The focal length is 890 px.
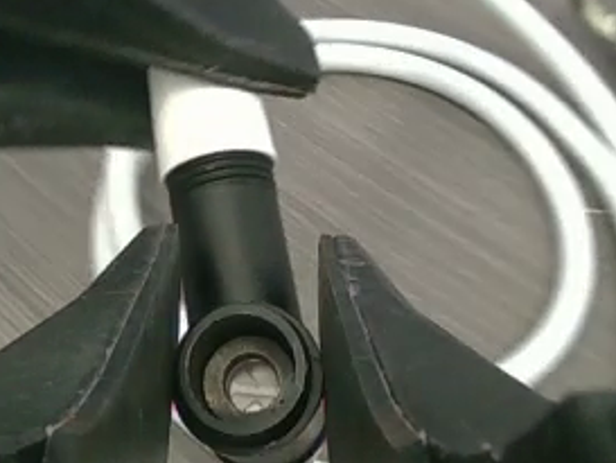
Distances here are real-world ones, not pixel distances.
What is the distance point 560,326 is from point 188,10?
25.2 centimetres

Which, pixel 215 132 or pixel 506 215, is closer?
pixel 215 132

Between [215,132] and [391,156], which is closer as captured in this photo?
[215,132]

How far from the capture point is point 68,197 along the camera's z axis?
38.9cm

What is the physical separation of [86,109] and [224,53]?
0.030 m

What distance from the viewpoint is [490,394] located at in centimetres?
8.3

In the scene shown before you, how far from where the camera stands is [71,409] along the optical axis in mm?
76

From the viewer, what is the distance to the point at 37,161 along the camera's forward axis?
1.311 feet

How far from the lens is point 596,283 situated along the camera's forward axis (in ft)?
1.255

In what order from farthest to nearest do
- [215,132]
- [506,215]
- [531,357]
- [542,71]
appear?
[542,71] → [506,215] → [531,357] → [215,132]

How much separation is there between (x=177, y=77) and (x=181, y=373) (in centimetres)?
5.6

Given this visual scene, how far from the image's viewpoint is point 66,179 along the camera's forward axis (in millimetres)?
395

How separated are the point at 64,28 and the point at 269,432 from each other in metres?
0.069

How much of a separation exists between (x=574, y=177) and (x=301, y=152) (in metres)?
0.127

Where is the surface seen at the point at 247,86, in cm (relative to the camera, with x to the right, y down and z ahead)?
(-1.1, -2.7, 16.1)

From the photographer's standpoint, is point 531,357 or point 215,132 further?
point 531,357

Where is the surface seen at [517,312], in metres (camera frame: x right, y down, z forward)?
(0.086, 0.033, 0.371)

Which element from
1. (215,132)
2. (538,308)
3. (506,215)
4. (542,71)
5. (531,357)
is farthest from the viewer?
(542,71)

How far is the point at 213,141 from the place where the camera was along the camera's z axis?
0.154 metres

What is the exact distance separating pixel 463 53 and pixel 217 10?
31.1 cm

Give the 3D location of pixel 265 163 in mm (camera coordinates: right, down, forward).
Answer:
(-8, -12, 158)

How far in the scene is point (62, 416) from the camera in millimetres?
74

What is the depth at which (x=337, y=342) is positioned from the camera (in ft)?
0.341
